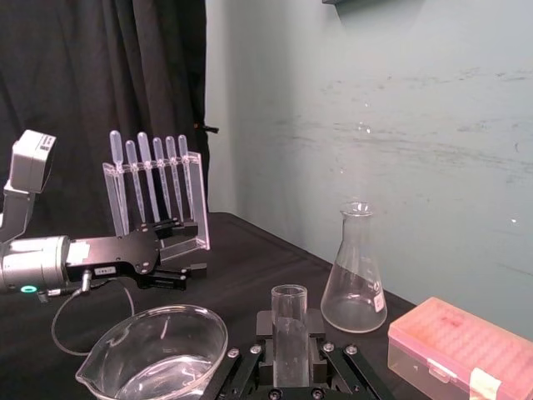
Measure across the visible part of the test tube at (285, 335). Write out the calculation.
Actual span ≈ 1.6 cm
Edges: (273, 336), (308, 335)
Apparent span = √((308 − 273)² + (336 − 335)²) = 35 px
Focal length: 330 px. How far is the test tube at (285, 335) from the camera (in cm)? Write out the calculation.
Depth = focal length × actual span ÷ apparent span = 330 × 1.6 ÷ 35 = 15.1 cm
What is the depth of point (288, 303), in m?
0.15
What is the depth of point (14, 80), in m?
0.98
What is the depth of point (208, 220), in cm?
83.0
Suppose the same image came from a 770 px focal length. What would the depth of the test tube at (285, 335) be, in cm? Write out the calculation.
Depth = focal length × actual span ÷ apparent span = 770 × 1.6 ÷ 35 = 35.2 cm
